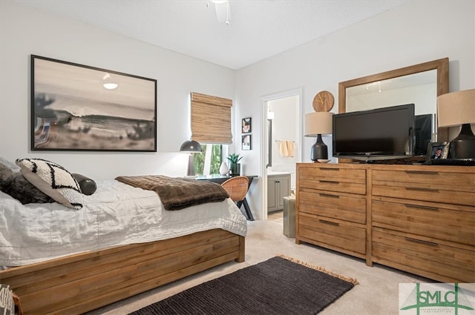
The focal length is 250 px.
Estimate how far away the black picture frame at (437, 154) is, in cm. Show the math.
Edges: (427, 153), (448, 153)
Physical span ≈ 18.8 cm
Apparent span = 448 − 427 = 21 px
Depth = focal length × physical span / apparent span = 250 × 18.8 / 21 = 223.8 cm
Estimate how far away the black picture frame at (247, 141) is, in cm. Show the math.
Edges: (246, 134), (246, 150)
Physical span ≈ 28.5 cm
Apparent span = 150 − 134 = 16 px
Depth = focal length × physical span / apparent span = 250 × 28.5 / 16 = 445.3 cm
